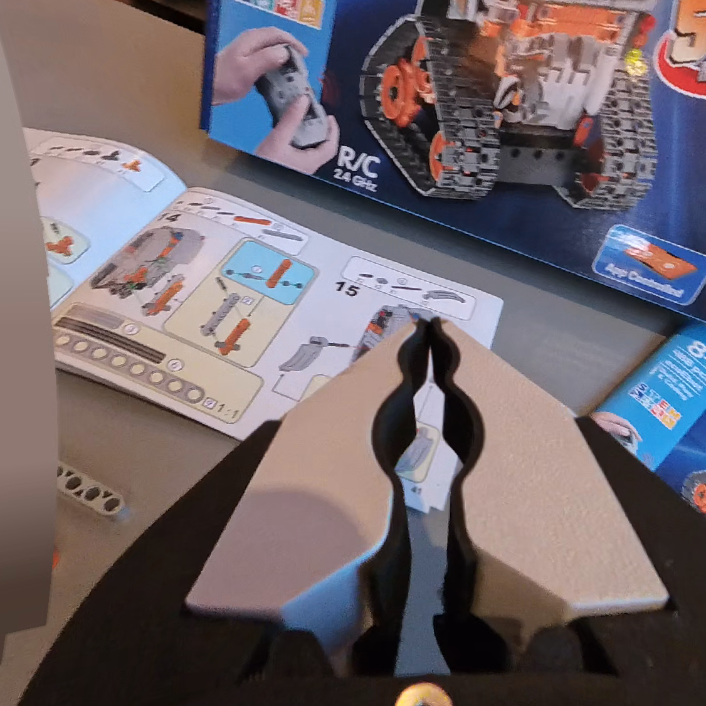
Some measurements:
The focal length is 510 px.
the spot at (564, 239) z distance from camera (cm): 24
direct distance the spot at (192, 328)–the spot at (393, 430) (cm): 16
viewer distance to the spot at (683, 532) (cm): 7
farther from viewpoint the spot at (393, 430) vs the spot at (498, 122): spot at (498, 122)
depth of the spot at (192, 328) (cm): 24
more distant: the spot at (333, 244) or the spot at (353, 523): spot at (333, 244)
